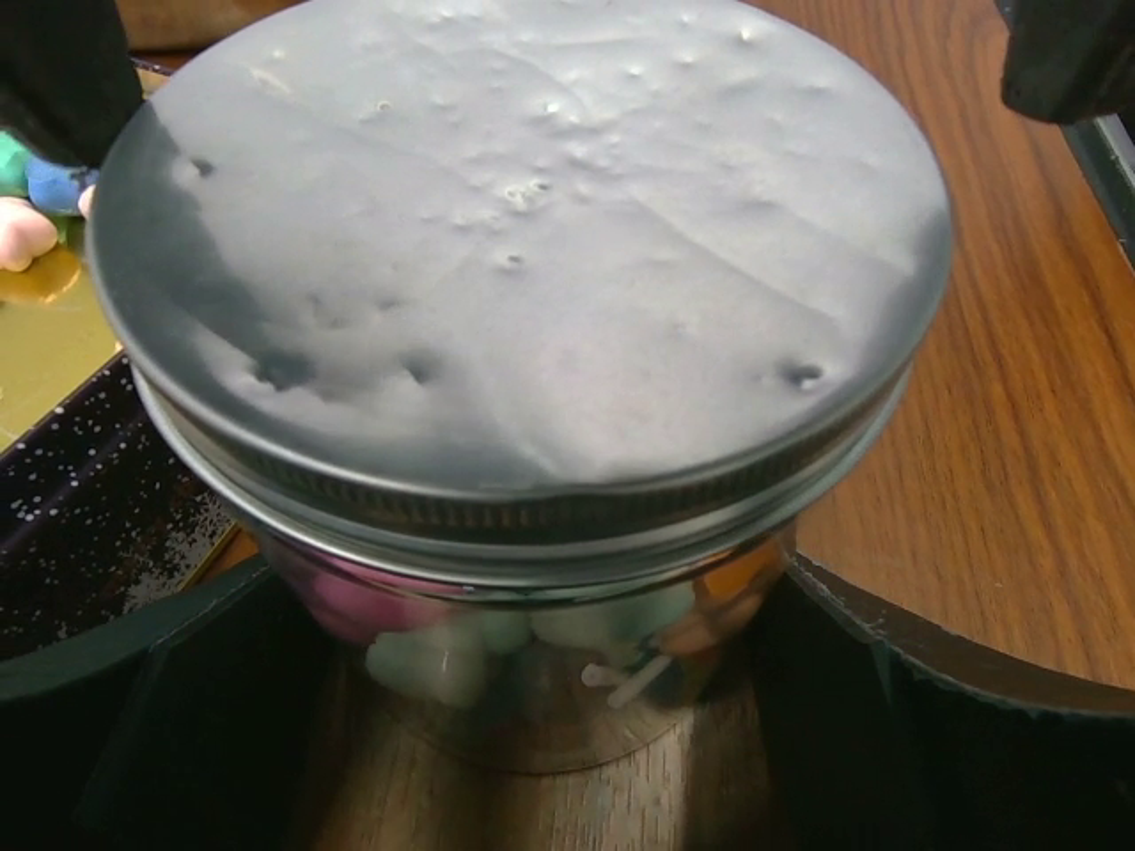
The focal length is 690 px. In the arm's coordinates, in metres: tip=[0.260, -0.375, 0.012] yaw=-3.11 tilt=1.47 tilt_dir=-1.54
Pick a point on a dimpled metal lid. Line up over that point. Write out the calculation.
Dimpled metal lid: pixel (483, 252)
Spot straight below the gripper: (540, 545)
Gap right in the picture ≈ 0.001 m
Gap up in the picture ≈ -0.017 m (measured in the arm's xy plane; from this camera angle, the point appears above the landing spot)
Picture right, in the arm's axes = (cos(yaw), sin(yaw)) = (cos(-3.11), sin(-3.11)) = (-1.000, -0.032)
Picture up, in the arm's axes = (-sin(yaw), cos(yaw)) = (0.032, -1.000)
Move = gap right · picture right + gap up · picture up = 0.001 · (-1.000, -0.032) + (-0.017) · (0.032, -1.000) = (-0.002, 0.017) m
Goal = tip + move = (0.260, -0.375) + (-0.002, 0.017) = (0.258, -0.358) m
Distance to move = √((-0.002)² + 0.017²) = 0.017 m
Lined up before the move (within 0.02 m)? 0.017 < 0.02, so yes
